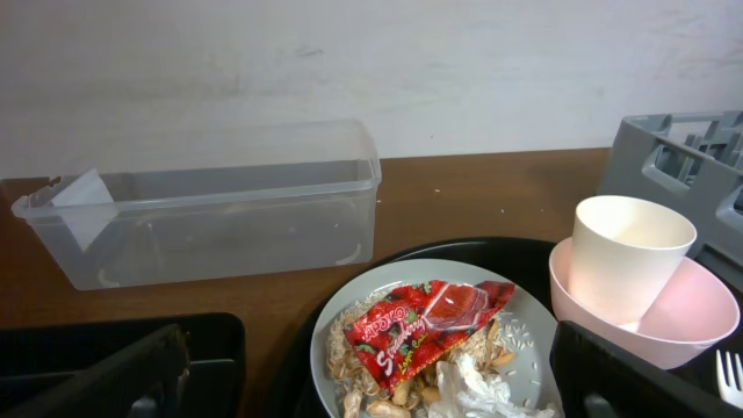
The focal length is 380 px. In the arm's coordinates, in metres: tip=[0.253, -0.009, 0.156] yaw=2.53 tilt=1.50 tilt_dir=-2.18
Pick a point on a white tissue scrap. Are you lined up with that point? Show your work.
White tissue scrap: at (478, 389)
Spot straight below the gripper: below the picture
Gap right in the picture ≈ 0.061 m
Gap up in the picture ≈ 0.076 m
Picture right, in the arm's axes = (cos(yaw), sin(yaw)) = (cos(2.53), sin(2.53)) = (-0.819, 0.574)
Picture up, in the arm's axes = (-sin(yaw), cos(yaw)) = (-0.574, -0.819)
Move = gap right × picture right + gap up × picture up = 0.061 × (-0.819, 0.574) + 0.076 × (-0.574, -0.819) = (-0.094, -0.027) m
New position = tip + move = (0.253, -0.009) + (-0.094, -0.027) = (0.159, -0.036) m
Distance to move = √((-0.094)² + (-0.027)²) = 0.098 m
Lined up (within 0.02 m)? 0.098 ≥ 0.02, so no
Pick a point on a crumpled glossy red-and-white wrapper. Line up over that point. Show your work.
Crumpled glossy red-and-white wrapper: at (428, 323)
Spot straight below the gripper: below the picture
Gap right in the picture ≈ 0.036 m
Gap up in the picture ≈ 0.121 m
Picture right, in the arm's axes = (cos(yaw), sin(yaw)) = (cos(2.53), sin(2.53)) = (-0.819, 0.574)
Picture up, in the arm's axes = (-sin(yaw), cos(yaw)) = (-0.574, -0.819)
Move = gap right × picture right + gap up × picture up = 0.036 × (-0.819, 0.574) + 0.121 × (-0.574, -0.819) = (-0.099, -0.078) m
New position = tip + move = (0.253, -0.009) + (-0.099, -0.078) = (0.154, -0.087) m
Distance to move = √((-0.099)² + (-0.078)²) = 0.126 m
Lined up before the move (within 0.02 m)? 0.126 ≥ 0.02, so no
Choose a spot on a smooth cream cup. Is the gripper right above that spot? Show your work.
Smooth cream cup: at (628, 256)
Spot straight below the gripper: below the picture
Gap right in the picture ≈ 0.172 m
Gap up in the picture ≈ 0.139 m
Picture right, in the arm's axes = (cos(yaw), sin(yaw)) = (cos(2.53), sin(2.53)) = (-0.819, 0.574)
Picture up, in the arm's axes = (-sin(yaw), cos(yaw)) = (-0.574, -0.819)
Move = gap right × picture right + gap up × picture up = 0.172 × (-0.819, 0.574) + 0.139 × (-0.574, -0.819) = (-0.221, -0.015) m
New position = tip + move = (0.253, -0.009) + (-0.221, -0.015) = (0.032, -0.024) m
Distance to move = √((-0.221)² + (-0.015)²) = 0.222 m
Lined up (within 0.02 m)? 0.222 ≥ 0.02, so no
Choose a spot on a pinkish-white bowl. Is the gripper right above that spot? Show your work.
Pinkish-white bowl: at (697, 319)
Spot straight below the gripper: below the picture
Gap right in the picture ≈ 0.234 m
Gap up in the picture ≈ 0.131 m
Picture right, in the arm's axes = (cos(yaw), sin(yaw)) = (cos(2.53), sin(2.53)) = (-0.819, 0.574)
Picture up, in the arm's axes = (-sin(yaw), cos(yaw)) = (-0.574, -0.819)
Move = gap right × picture right + gap up × picture up = 0.234 × (-0.819, 0.574) + 0.131 × (-0.574, -0.819) = (-0.267, 0.027) m
New position = tip + move = (0.253, -0.009) + (-0.267, 0.027) = (-0.014, 0.018) m
Distance to move = √((-0.267)² + 0.027²) = 0.268 m
Lined up (within 0.02 m)? 0.268 ≥ 0.02, so no
